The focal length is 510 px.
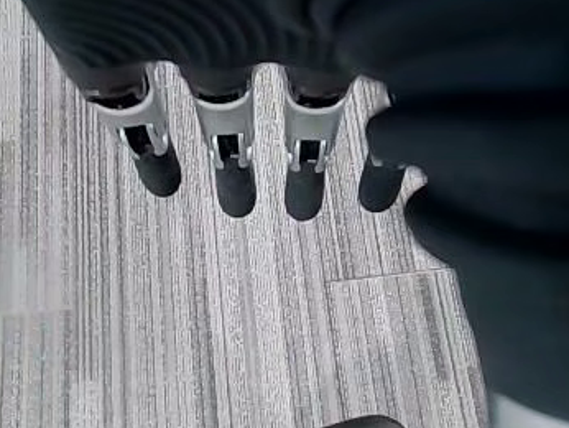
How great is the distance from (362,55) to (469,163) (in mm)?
19

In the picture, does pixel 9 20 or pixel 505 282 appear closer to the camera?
pixel 505 282

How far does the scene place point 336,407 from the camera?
0.511 metres

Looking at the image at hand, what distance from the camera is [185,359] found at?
0.538 m

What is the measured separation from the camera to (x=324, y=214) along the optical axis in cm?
58.3

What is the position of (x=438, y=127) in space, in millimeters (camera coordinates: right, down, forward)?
(19, -10, 66)

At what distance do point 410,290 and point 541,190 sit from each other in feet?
1.663

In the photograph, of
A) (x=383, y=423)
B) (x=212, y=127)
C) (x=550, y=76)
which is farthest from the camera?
(x=383, y=423)

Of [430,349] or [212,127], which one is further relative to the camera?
[430,349]

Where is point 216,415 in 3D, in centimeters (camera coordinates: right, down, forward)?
(-7.2, 21.1, 51.6)

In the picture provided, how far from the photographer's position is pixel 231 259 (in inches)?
22.49

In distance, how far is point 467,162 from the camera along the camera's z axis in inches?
2.55

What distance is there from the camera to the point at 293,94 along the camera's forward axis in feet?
0.397

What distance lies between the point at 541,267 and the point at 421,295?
50.3 centimetres

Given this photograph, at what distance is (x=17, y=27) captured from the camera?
0.690m

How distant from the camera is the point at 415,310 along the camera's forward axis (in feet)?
1.773

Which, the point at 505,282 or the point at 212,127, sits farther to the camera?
the point at 212,127

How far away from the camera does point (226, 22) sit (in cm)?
7.9

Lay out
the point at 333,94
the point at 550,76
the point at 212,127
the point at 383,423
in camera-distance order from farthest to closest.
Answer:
the point at 383,423, the point at 212,127, the point at 333,94, the point at 550,76

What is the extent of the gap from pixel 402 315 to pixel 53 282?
0.389m

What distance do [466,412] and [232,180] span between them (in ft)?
1.421

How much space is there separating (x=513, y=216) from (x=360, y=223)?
1.692 ft

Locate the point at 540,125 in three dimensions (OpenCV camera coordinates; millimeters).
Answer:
(27, -9, 57)
